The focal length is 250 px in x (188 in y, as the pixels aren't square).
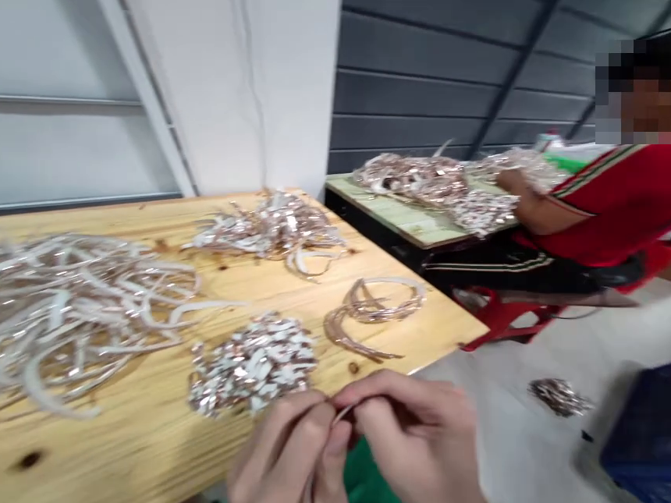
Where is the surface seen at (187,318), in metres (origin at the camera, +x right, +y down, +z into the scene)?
(-0.218, 0.130, 0.365)

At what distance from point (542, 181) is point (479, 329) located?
3.442ft

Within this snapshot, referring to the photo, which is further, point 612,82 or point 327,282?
point 612,82

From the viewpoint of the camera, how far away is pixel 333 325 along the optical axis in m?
0.372

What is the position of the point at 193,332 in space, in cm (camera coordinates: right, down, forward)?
(-20.1, 15.1, 35.1)

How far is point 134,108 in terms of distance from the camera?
51.9cm

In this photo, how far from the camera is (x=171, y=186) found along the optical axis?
0.692m

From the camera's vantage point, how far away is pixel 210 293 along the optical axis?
1.369 feet

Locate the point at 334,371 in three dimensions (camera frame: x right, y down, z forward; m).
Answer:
(-0.002, 0.207, 0.332)

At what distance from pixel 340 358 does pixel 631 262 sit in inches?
37.93

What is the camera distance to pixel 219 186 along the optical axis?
778 mm

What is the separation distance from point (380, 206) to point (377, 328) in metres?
0.514

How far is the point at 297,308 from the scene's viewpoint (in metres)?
0.409

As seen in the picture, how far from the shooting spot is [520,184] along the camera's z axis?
0.798 metres

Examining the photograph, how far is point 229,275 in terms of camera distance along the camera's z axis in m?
0.464

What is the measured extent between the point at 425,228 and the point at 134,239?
0.707 metres

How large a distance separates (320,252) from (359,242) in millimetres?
109

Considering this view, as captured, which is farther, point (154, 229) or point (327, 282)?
point (154, 229)

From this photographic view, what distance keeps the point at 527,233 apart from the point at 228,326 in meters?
0.821

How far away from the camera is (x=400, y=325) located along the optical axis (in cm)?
39.6
